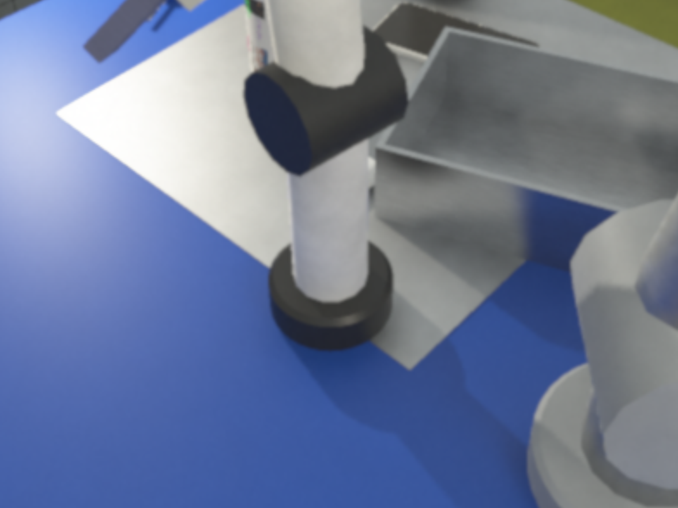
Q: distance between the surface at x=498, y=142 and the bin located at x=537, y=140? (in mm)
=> ~32 mm.
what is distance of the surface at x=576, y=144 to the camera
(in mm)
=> ~861 mm.
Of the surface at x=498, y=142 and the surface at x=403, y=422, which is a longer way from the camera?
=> The surface at x=498, y=142.
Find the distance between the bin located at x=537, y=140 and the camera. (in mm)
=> ~865 mm.
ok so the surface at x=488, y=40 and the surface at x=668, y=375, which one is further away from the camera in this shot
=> The surface at x=488, y=40.
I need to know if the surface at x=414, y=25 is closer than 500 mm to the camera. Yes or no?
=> No.
